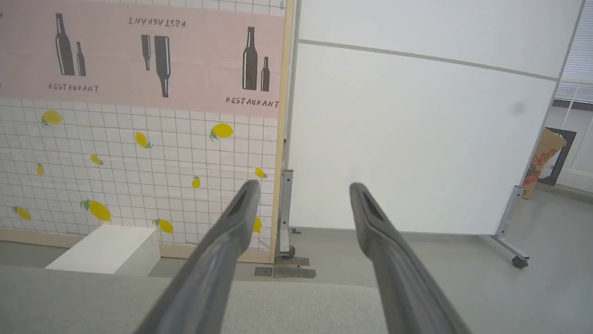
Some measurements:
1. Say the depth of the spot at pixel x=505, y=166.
1045 millimeters
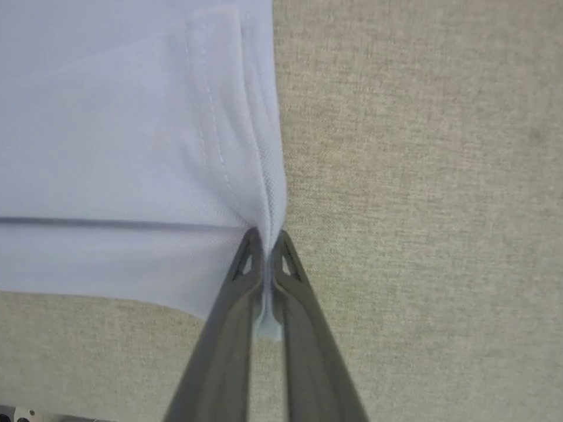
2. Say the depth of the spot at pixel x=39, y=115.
102 millimeters
